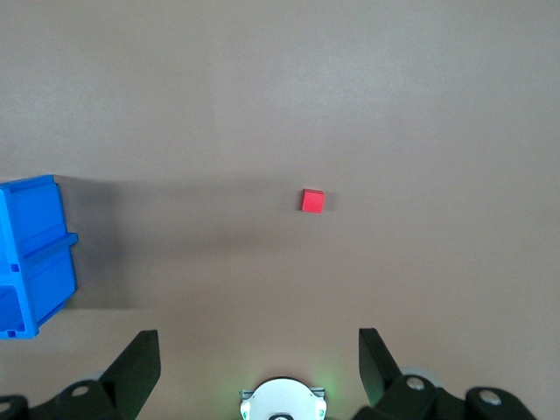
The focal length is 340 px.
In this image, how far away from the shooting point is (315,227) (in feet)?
2.139

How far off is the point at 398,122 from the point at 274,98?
225 mm

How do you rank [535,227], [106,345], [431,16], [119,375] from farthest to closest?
[106,345] > [535,227] > [431,16] > [119,375]

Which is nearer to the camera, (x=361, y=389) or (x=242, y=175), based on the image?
(x=242, y=175)

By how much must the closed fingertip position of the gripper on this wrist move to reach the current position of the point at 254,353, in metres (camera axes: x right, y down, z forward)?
(-0.049, 0.244, 0.559)

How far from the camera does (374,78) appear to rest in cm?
58.2

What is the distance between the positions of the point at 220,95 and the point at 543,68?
1.831ft

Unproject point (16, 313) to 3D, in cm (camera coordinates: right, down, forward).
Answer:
(-46.7, 18.0, 58.9)

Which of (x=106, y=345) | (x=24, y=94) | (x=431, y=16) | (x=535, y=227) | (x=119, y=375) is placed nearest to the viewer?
(x=119, y=375)

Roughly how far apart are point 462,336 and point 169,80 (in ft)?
2.519

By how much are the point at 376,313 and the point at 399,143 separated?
346 mm

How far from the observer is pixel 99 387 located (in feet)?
0.348

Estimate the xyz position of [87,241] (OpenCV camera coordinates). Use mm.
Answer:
(-385, 59, 664)

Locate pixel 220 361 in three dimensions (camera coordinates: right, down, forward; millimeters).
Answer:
(-132, 325, 729)

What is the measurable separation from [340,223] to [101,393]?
1.877 ft

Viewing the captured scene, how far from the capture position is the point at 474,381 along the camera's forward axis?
2.415ft

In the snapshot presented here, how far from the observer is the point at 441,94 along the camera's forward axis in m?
0.587

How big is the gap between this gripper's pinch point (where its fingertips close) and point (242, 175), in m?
0.485

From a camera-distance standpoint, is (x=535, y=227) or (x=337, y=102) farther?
(x=535, y=227)

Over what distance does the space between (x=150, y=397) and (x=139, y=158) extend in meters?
0.534

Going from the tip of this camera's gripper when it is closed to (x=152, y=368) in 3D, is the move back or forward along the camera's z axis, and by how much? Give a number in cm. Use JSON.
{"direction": "back", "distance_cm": 2.2}

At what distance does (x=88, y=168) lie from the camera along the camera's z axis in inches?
24.71

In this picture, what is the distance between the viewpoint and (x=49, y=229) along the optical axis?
0.602 metres

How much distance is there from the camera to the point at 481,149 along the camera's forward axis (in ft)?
2.001

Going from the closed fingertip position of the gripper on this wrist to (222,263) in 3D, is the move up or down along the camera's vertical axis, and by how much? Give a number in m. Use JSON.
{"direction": "down", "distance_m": 0.044}

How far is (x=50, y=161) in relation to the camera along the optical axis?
2.050ft
